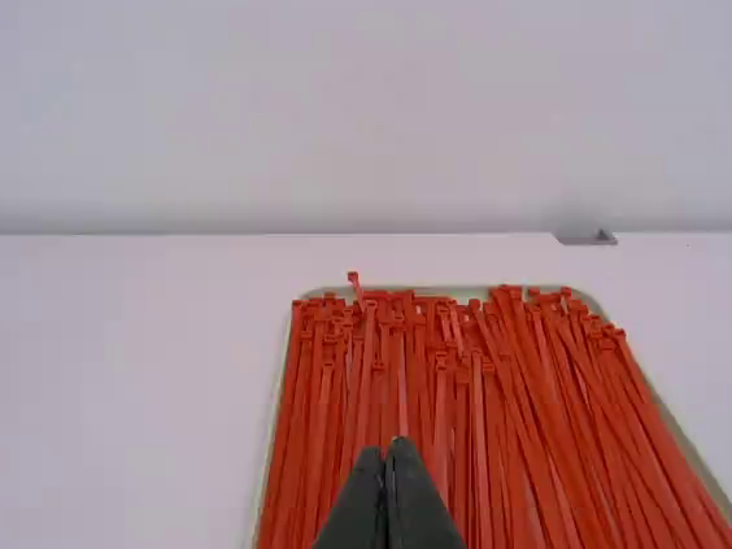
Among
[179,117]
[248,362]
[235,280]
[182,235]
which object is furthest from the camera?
[182,235]

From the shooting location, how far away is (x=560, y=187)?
1.874ft

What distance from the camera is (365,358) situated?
370 millimetres

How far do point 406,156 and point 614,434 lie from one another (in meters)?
0.349

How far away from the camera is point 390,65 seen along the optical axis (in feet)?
1.655

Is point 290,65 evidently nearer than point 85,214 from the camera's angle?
Yes

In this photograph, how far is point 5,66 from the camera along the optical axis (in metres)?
0.500

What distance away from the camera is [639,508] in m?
0.271

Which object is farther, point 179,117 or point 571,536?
point 179,117

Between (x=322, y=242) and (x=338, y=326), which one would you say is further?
(x=322, y=242)

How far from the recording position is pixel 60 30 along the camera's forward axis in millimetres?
485

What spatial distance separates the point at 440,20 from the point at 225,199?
292 millimetres

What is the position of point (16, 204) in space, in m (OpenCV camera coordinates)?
(-0.388, -0.078, 0.573)

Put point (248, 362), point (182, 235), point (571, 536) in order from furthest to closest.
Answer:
point (182, 235) > point (248, 362) > point (571, 536)

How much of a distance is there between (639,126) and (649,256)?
0.141 metres

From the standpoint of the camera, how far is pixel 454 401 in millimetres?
338

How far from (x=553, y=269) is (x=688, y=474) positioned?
24.5 cm

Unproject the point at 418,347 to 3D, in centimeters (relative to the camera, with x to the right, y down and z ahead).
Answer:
(4.0, 5.5, 38.2)

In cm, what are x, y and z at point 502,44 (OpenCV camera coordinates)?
(13.5, -22.6, 49.5)

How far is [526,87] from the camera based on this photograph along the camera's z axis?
0.516m

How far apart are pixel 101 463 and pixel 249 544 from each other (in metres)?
0.113

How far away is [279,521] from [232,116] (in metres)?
0.401

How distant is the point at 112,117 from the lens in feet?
1.727
